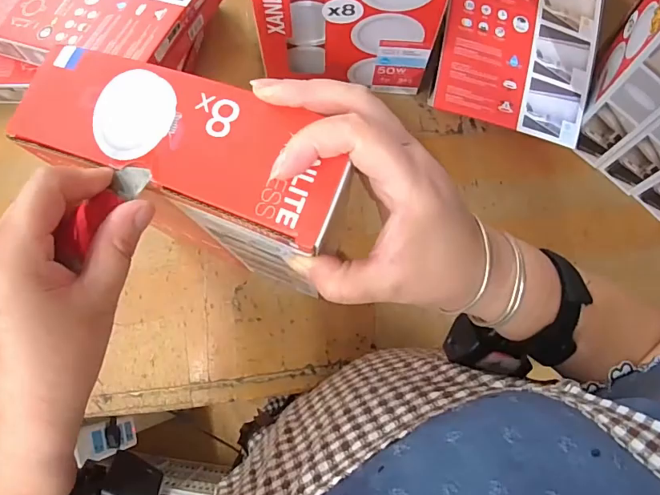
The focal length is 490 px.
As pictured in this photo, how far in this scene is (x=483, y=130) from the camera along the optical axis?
572mm

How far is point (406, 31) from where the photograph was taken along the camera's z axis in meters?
0.46

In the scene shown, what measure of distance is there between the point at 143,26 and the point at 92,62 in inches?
10.74

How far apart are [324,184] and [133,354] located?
38.4cm

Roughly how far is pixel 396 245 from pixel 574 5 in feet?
1.47

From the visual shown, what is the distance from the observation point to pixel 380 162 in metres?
0.21

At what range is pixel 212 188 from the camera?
0.22 metres

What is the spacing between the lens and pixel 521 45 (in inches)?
19.28

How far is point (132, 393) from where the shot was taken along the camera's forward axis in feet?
1.61

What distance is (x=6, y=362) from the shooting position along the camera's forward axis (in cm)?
16.7

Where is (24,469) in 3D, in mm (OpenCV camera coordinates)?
(-134, 99, 172)

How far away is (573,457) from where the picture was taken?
0.17m

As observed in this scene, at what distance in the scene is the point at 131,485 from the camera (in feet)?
0.71

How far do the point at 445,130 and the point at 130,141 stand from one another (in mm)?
433

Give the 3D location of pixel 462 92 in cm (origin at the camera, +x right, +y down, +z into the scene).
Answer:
(14.9, -17.1, 51.2)

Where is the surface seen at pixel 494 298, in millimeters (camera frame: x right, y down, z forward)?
(92, 27, 261)
